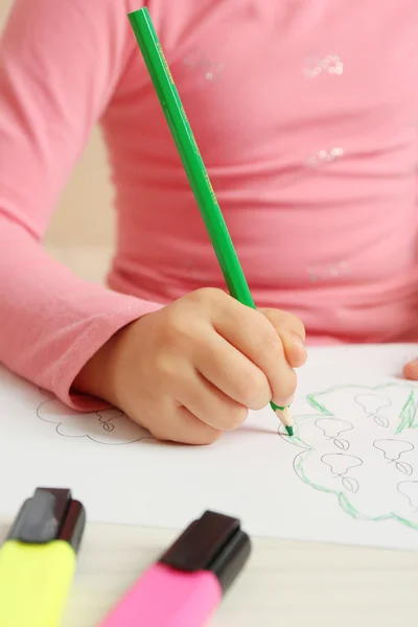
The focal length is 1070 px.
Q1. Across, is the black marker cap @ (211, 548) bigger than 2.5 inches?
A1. no

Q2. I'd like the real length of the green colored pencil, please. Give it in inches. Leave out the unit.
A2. 7

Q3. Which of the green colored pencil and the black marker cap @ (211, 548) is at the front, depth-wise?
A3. black marker cap

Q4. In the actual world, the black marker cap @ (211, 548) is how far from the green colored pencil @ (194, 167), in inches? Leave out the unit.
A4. 6

